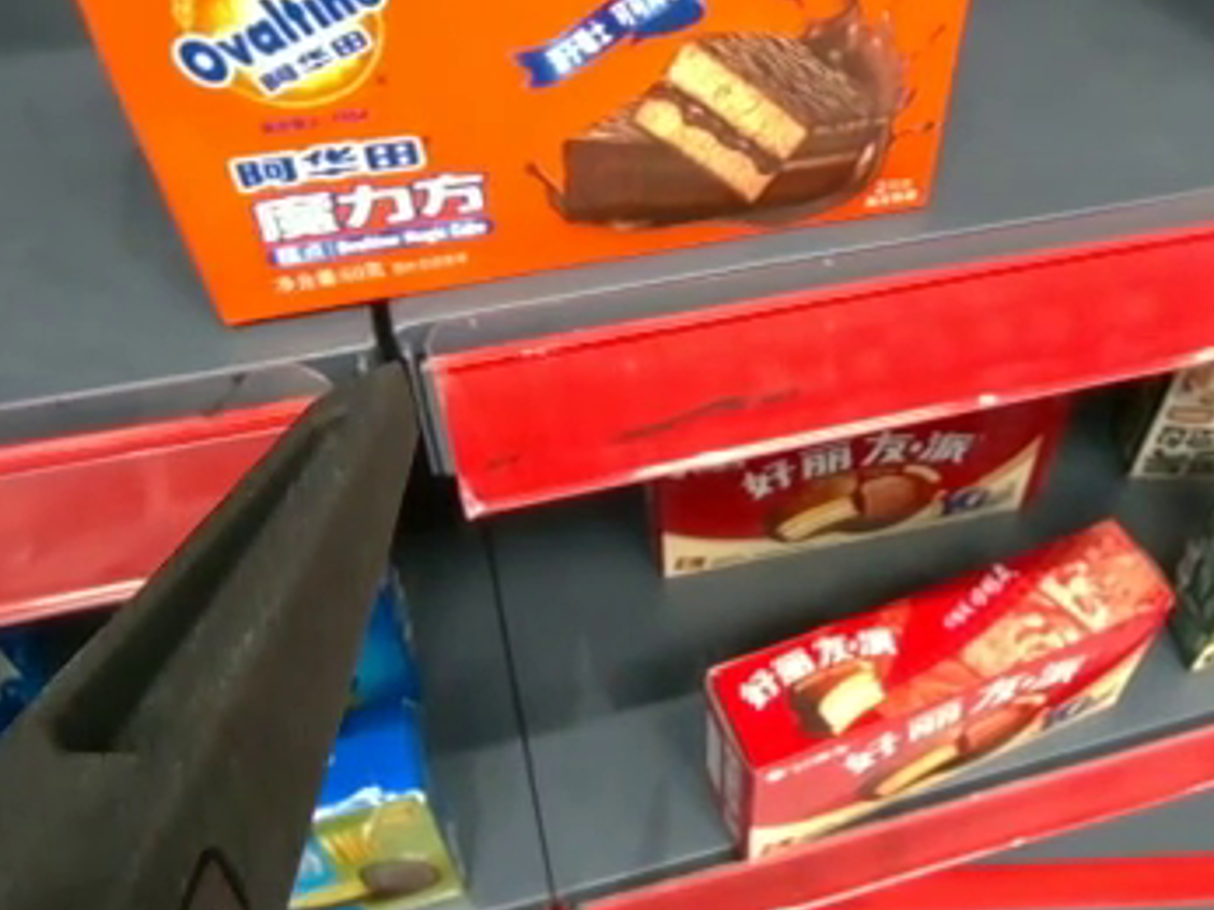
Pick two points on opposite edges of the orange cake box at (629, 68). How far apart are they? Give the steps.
Real size: about 18.0 cm
Opposite edges: (106, 68), (953, 68)
Apparent size = 953 - 106 = 847 px
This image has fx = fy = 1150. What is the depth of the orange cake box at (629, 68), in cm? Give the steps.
Distance = focal length * real size / apparent size = 1150 * 18.0 / 847 = 24.4 cm
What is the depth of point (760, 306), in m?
0.289
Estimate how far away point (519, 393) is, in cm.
28.1
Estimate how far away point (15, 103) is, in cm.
31.8
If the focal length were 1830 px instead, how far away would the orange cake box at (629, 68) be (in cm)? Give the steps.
Distance = focal length * real size / apparent size = 1830 * 18.0 / 847 = 38.9 cm
